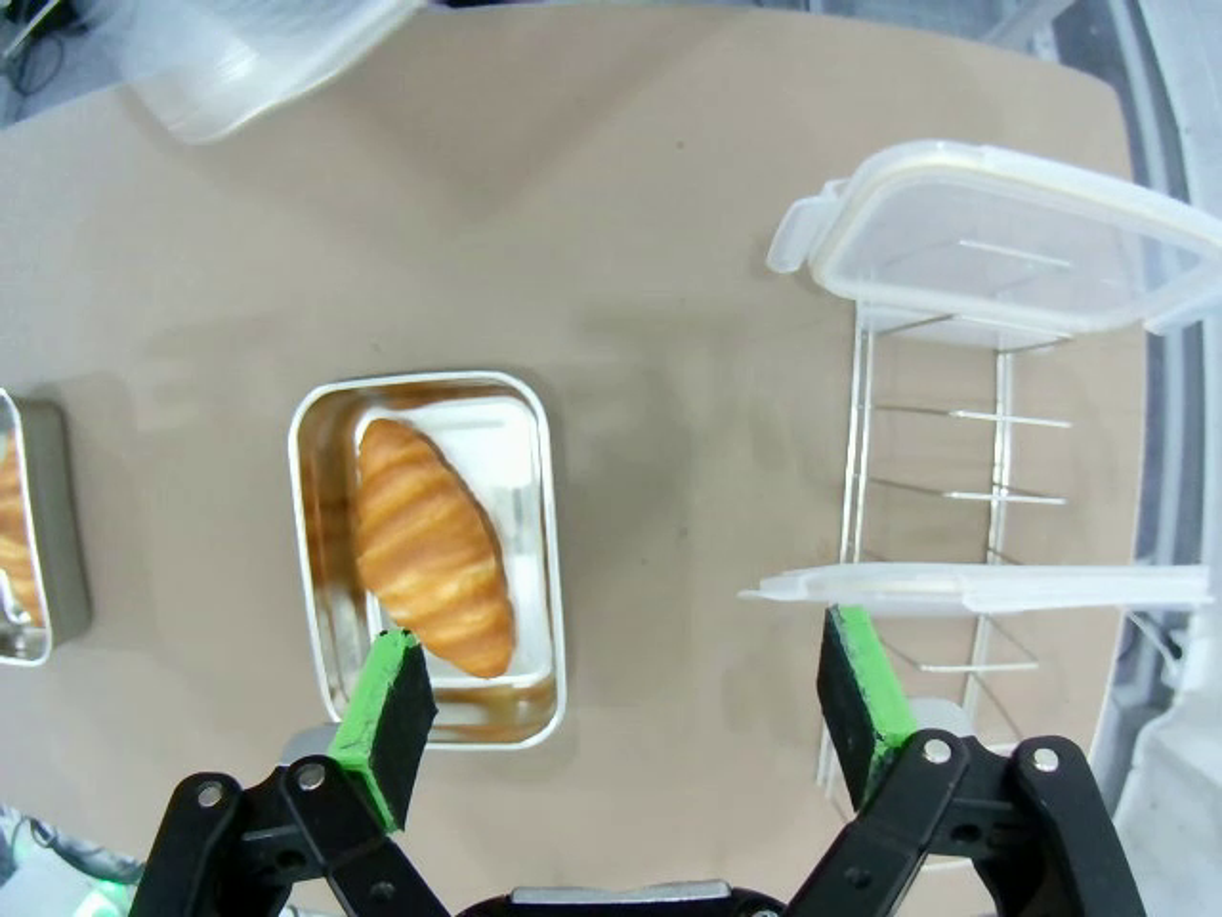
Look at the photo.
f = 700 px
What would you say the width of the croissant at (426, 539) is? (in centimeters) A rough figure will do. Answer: ~7 cm
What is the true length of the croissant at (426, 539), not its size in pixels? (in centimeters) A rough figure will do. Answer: ~12 cm
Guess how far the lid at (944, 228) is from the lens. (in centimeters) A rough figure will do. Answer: ~24 cm
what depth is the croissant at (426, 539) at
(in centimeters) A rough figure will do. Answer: ~33 cm
